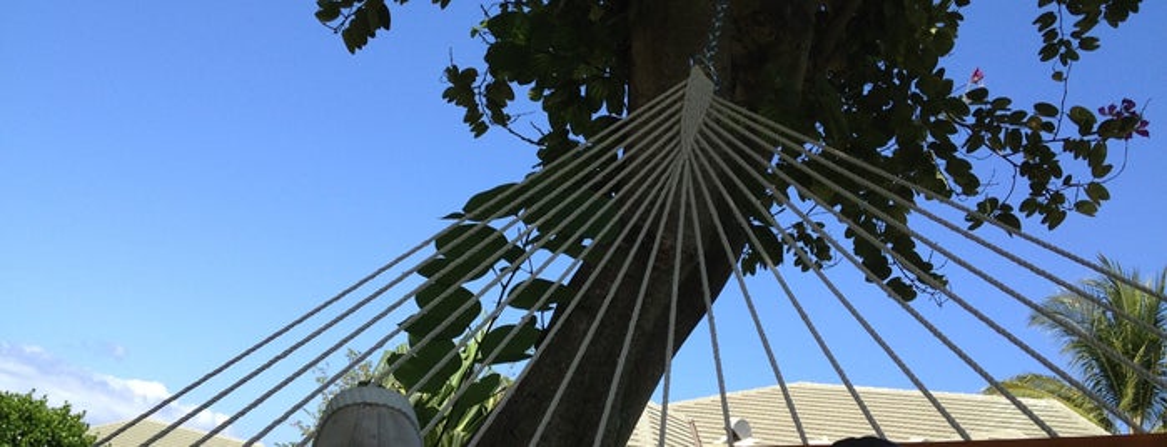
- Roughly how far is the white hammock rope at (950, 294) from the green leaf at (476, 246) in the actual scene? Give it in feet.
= 2.7
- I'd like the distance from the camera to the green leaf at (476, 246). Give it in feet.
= 9.5
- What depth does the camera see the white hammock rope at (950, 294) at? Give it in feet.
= 8.9
